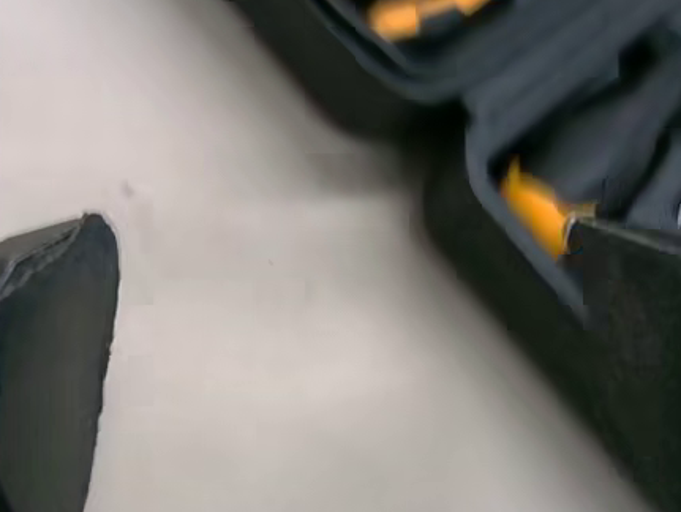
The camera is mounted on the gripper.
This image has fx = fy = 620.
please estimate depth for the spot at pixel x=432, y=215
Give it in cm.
Roughly 14.9 cm from the viewpoint.
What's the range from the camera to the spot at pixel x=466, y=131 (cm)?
Roughly 13.9 cm.
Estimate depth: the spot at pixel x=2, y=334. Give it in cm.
Looks like 5.9 cm.
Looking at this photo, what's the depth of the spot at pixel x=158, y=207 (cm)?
The depth is 13.0 cm.
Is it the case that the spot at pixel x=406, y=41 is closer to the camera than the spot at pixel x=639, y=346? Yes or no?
No.
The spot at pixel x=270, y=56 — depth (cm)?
Somewhere near 15.4 cm.
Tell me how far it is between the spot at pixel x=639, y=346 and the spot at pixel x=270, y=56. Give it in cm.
Close to 11.1 cm.
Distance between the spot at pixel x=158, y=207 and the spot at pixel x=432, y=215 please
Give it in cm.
6.3 cm or so.
